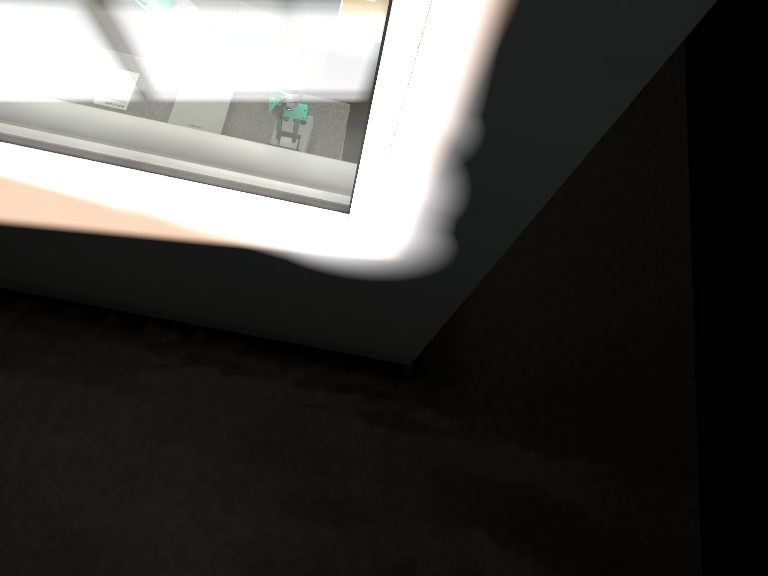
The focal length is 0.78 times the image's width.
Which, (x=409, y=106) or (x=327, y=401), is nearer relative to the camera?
(x=409, y=106)

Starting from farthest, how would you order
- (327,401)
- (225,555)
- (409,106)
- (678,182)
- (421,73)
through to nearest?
(678,182) > (327,401) > (225,555) > (409,106) > (421,73)

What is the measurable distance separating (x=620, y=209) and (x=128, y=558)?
2.695 m

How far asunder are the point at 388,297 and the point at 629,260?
5.356ft

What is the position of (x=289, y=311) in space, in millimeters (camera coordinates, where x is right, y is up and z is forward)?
(-339, -84, 2165)

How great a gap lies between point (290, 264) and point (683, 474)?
79.66 inches

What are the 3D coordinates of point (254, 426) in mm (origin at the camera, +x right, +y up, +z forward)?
(-526, -562, 2449)

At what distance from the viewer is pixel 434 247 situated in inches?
58.69

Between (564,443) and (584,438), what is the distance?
97mm

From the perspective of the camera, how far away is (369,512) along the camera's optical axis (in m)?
2.401

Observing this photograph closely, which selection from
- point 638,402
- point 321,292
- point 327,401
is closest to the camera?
point 321,292

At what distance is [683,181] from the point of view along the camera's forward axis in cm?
318.4

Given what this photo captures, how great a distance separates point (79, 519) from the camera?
224.6cm

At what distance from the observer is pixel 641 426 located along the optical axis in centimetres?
268.9

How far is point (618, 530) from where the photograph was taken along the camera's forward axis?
251.9 centimetres

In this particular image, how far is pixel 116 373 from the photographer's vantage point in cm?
244.1

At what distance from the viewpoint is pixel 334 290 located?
1.889m

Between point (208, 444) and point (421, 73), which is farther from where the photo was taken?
point (208, 444)

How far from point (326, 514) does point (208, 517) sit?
1.479 ft

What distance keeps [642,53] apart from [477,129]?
0.289 meters

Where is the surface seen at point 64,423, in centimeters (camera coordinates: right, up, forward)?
(-124.5, -52.8, 235.0)

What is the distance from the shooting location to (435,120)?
102.9 centimetres

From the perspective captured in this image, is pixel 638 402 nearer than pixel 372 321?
No
